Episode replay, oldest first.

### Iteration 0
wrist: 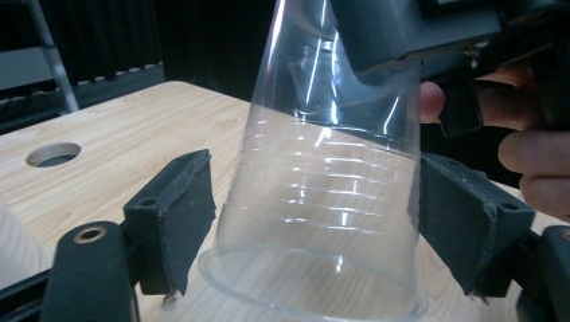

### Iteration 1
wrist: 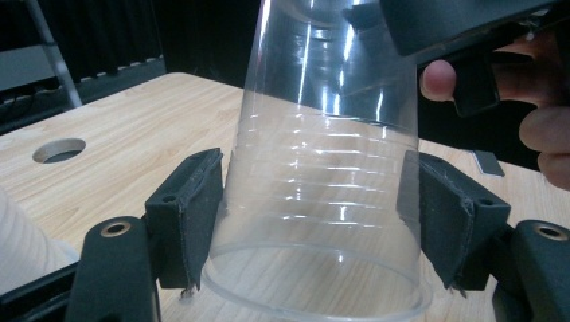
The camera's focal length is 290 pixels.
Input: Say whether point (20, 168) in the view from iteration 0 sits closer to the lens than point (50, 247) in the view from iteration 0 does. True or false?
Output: False

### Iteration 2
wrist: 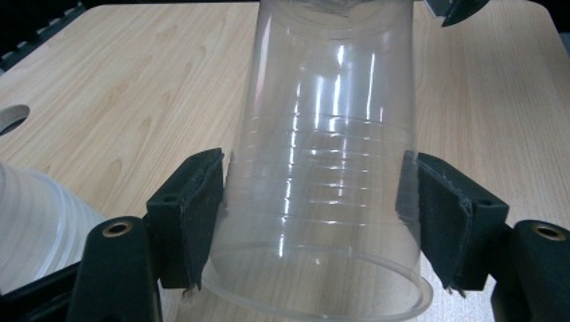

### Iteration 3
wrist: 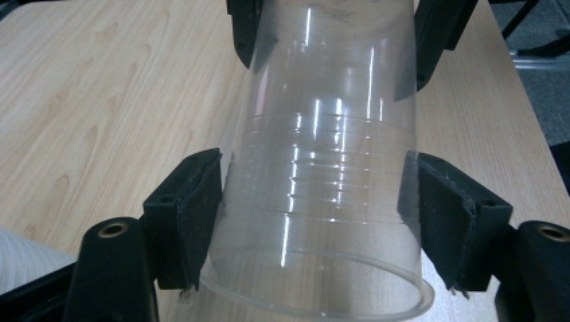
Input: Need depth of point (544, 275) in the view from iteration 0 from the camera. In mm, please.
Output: About 60 mm
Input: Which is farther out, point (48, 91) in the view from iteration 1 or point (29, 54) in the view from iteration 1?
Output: Point (48, 91) in the view from iteration 1
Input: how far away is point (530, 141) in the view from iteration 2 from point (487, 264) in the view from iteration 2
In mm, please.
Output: About 181 mm
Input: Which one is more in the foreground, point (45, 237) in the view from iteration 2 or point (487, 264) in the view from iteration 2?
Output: Point (487, 264) in the view from iteration 2
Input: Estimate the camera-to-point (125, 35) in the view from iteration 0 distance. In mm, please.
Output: About 2074 mm
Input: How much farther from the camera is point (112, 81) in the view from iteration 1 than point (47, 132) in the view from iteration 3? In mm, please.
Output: 1798 mm
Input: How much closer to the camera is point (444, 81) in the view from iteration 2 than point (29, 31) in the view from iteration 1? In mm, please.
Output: 1287 mm
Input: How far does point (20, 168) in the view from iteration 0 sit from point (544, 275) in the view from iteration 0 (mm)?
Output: About 402 mm
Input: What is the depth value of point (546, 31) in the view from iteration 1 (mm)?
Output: About 132 mm
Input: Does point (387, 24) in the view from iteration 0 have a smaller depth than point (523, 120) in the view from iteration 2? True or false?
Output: True
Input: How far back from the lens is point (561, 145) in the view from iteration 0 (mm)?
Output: About 115 mm
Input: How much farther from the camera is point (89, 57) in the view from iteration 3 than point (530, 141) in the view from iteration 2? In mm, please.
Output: 122 mm
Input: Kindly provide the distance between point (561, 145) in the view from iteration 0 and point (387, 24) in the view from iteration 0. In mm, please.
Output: About 102 mm
